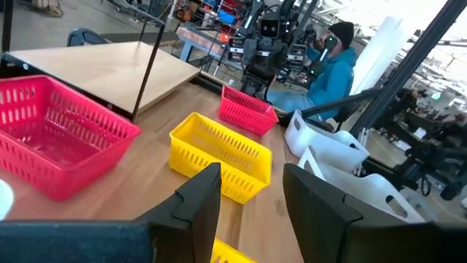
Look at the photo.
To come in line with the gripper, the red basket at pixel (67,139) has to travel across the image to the right.
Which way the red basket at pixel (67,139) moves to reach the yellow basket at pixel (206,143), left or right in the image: right.
